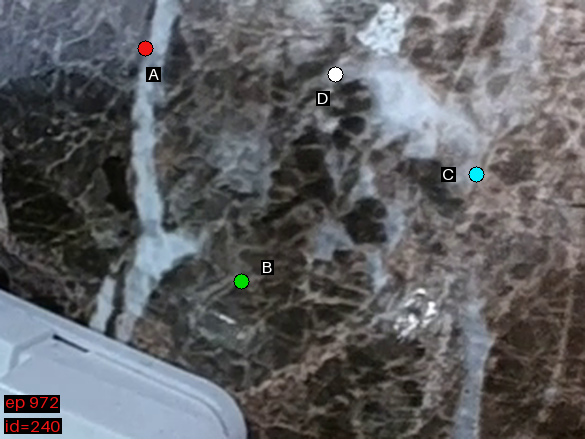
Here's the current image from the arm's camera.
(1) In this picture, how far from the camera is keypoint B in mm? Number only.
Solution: 89
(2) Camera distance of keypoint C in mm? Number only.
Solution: 71
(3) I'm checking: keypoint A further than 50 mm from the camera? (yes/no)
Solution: yes
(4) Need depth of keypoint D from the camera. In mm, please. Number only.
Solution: 77
